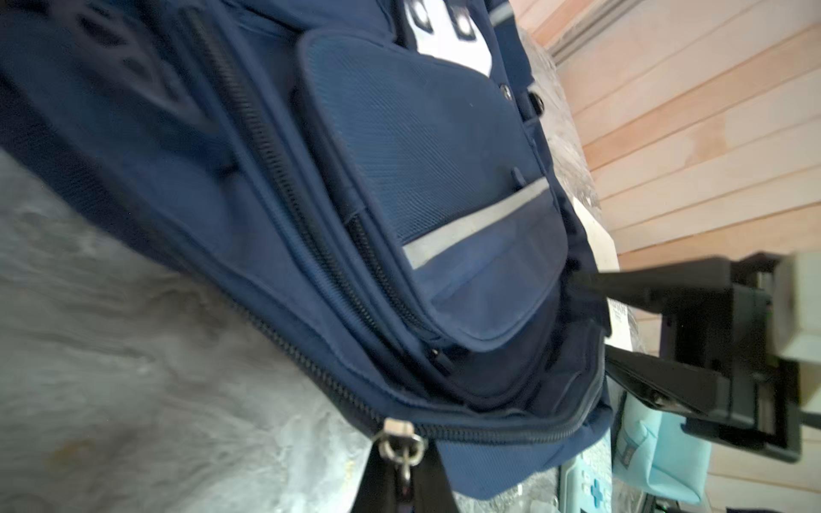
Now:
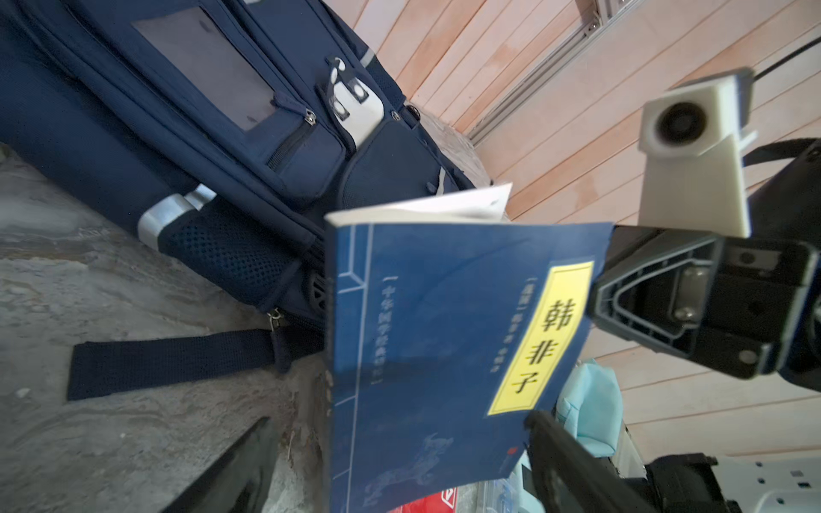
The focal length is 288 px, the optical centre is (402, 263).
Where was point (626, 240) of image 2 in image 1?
moved
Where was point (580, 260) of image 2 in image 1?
moved
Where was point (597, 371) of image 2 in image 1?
hidden
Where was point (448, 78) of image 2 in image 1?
out of view
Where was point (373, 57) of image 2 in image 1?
out of view
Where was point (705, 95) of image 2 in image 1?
moved
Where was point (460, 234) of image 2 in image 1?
moved
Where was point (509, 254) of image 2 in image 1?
moved
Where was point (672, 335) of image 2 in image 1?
moved
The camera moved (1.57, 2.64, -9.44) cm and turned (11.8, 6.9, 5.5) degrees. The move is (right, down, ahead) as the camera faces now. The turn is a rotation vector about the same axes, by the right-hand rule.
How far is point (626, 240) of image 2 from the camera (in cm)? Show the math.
Same point in image 1: it moved, so can't triangulate
Depth by eye ≈ 16.9 cm
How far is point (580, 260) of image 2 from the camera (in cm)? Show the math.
Same point in image 1: it moved, so can't triangulate
Depth by eye ≈ 12.5 cm
